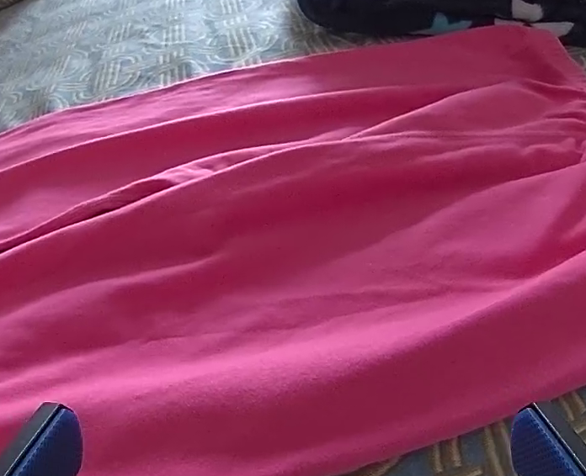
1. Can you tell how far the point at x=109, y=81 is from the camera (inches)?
17.0 in.
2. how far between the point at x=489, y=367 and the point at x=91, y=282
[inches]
7.2 in.
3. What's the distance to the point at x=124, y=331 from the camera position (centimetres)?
22.1 cm.
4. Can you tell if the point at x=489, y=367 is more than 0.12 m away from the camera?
Yes.
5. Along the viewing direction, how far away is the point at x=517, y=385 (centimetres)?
17.6 cm.
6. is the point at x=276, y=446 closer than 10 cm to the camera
No.
